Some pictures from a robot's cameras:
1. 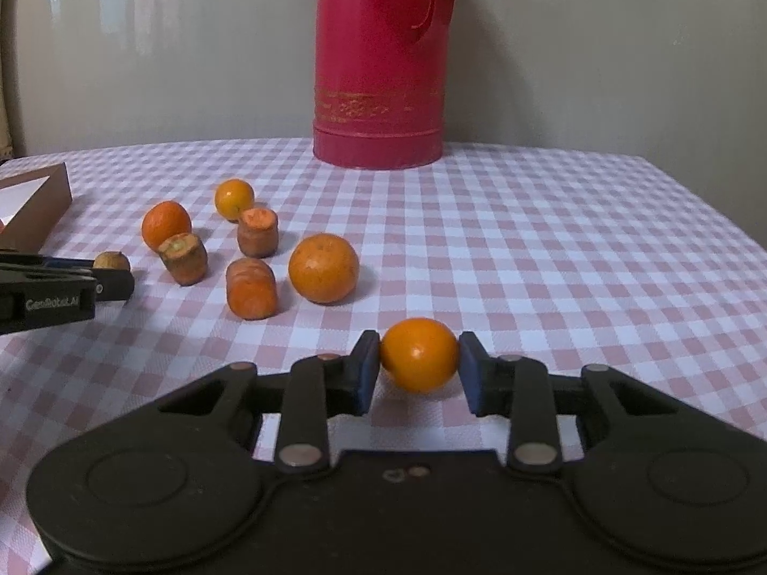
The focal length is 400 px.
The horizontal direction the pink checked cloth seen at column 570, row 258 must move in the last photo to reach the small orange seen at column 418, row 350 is left.
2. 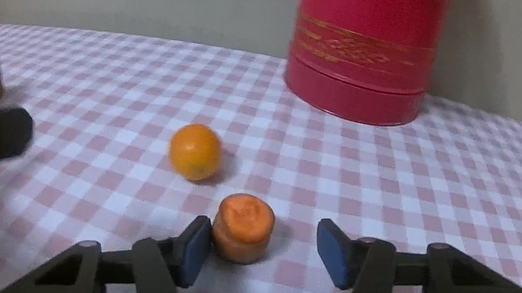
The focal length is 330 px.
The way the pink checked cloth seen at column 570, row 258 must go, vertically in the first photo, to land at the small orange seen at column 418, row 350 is down.
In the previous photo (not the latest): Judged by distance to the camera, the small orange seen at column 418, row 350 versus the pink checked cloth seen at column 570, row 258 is closer.
